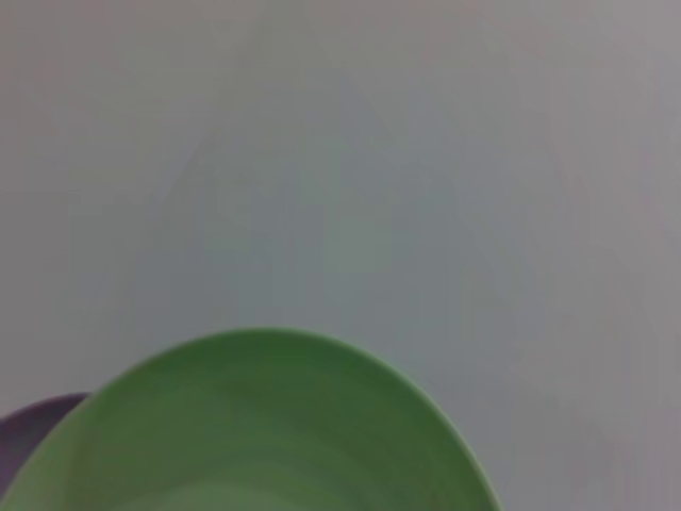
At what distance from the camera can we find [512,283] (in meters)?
0.61

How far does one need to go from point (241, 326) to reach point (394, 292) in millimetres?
150

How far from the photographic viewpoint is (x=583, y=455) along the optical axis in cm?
56.1

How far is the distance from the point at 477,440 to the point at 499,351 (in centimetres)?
8.1

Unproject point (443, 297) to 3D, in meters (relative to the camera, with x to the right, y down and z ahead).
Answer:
(0.090, 0.038, 0.608)

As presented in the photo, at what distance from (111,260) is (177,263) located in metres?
0.07

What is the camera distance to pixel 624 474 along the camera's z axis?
0.55 meters

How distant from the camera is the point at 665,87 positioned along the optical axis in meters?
0.64

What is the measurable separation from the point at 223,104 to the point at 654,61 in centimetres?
43.9

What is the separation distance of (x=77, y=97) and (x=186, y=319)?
0.894 ft

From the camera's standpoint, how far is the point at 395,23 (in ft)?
2.25

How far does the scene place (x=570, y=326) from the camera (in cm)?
59.1

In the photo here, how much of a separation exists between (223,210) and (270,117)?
0.361 ft

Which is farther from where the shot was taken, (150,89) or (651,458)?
(150,89)

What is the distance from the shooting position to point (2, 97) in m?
0.69

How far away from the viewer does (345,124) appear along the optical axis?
664 millimetres

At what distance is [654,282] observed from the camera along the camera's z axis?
1.947ft

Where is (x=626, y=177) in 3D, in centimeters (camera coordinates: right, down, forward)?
(26.6, -7.6, 62.2)

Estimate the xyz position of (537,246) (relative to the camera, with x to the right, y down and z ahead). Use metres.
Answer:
(0.180, -0.010, 0.613)
